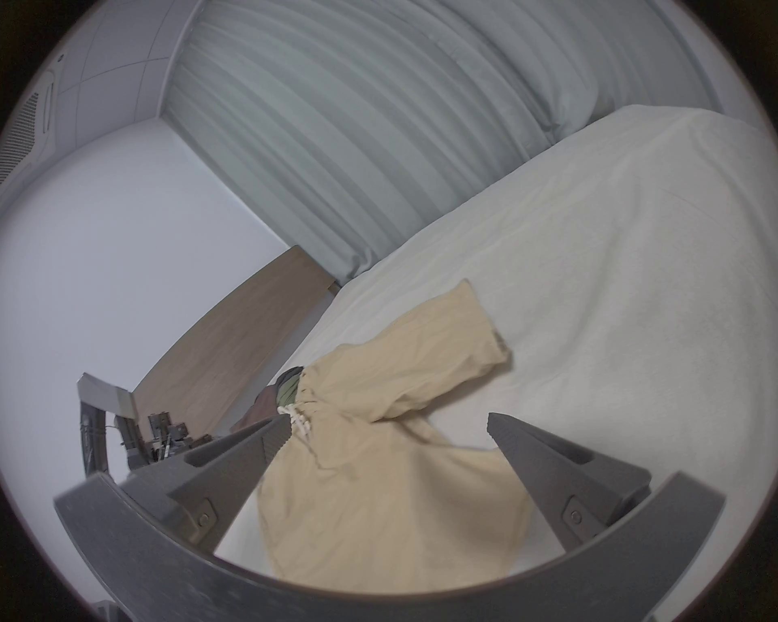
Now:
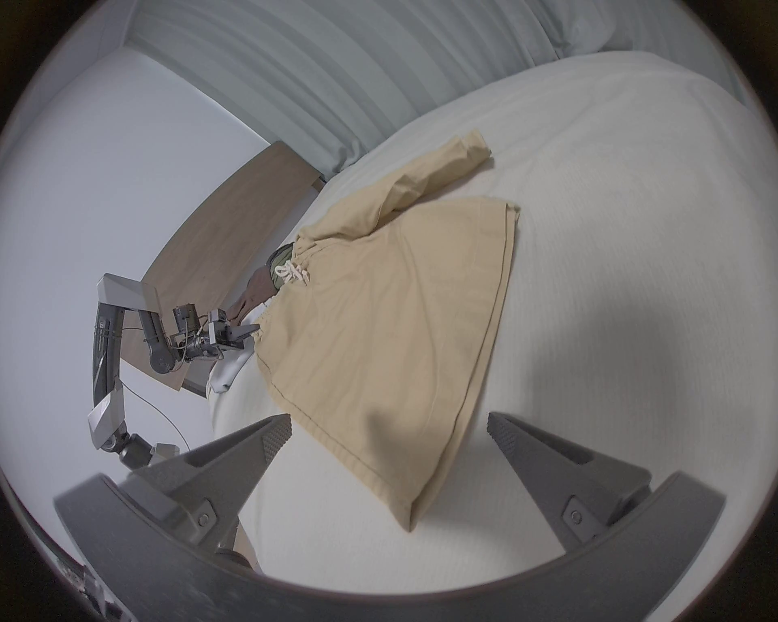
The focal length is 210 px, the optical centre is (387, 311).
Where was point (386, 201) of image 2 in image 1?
[386, 414]
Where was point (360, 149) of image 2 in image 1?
[372, 256]
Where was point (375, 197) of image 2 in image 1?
[374, 401]
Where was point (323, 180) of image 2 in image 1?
[338, 284]
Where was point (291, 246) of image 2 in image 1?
[298, 375]
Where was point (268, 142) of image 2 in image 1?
[287, 245]
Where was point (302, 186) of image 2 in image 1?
[319, 290]
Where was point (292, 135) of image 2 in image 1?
[310, 241]
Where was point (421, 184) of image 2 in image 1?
[425, 403]
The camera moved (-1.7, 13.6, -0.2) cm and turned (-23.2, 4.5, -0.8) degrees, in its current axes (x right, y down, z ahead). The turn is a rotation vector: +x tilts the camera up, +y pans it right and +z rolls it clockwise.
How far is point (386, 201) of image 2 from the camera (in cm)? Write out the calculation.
Match in image 1: (386, 414)
Lens distortion: too large to triangulate
Depth by eye ~ 21.3 cm
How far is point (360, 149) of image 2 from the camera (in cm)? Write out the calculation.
Match in image 1: (372, 256)
Lens distortion: too large to triangulate
Depth by eye ~ 107.5 cm
